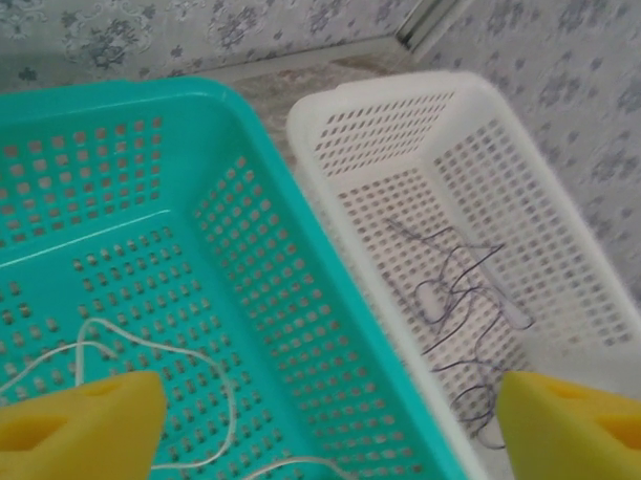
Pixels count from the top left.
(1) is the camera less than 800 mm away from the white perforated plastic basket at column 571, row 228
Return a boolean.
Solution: true
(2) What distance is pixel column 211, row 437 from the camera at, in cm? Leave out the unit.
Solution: 26.8
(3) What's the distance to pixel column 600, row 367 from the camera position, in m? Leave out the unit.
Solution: 0.392
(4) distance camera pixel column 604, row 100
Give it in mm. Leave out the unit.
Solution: 475
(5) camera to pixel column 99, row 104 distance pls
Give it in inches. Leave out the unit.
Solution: 8.2
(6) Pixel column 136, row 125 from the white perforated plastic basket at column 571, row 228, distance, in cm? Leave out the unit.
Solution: 38.1
